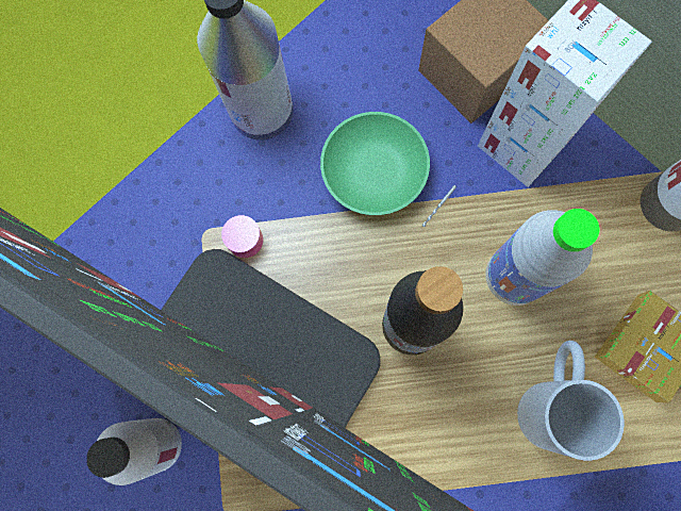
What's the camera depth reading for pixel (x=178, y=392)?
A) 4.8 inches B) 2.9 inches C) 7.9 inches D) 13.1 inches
C

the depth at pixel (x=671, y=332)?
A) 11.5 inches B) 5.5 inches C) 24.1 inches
C

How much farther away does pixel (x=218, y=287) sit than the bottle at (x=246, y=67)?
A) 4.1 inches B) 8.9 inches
A

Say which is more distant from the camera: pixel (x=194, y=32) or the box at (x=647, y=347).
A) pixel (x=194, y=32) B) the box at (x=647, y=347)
A

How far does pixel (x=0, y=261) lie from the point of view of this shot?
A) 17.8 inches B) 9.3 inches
B

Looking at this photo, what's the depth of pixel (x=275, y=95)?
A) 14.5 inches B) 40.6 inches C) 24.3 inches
C

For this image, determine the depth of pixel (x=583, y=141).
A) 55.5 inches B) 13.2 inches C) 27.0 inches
C

